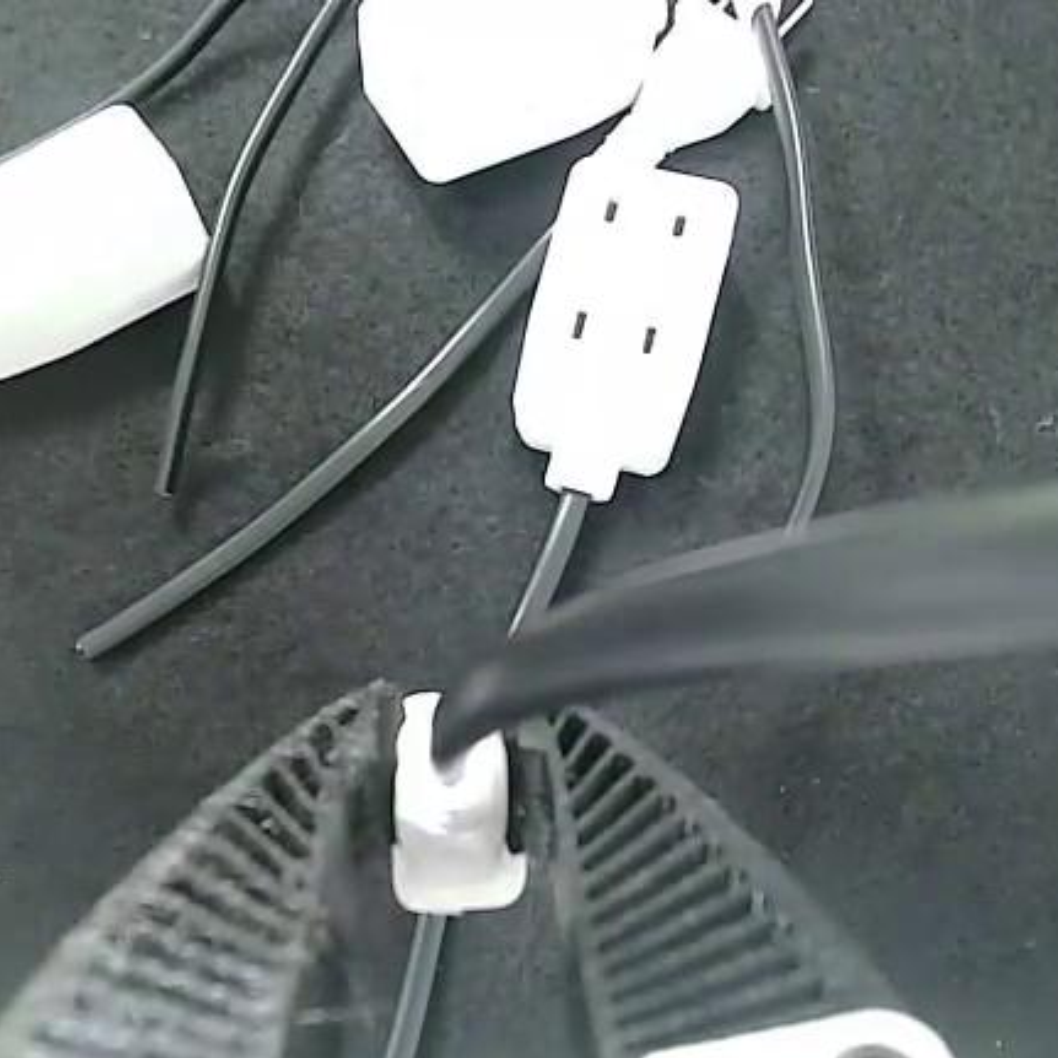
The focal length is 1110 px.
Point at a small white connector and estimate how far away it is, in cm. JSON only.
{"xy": [455, 865], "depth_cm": 12.3}
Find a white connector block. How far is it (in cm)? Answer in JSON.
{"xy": [639, 244], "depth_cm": 18.7}
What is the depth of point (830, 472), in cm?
19.7
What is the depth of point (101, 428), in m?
0.206
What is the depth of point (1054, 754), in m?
0.182
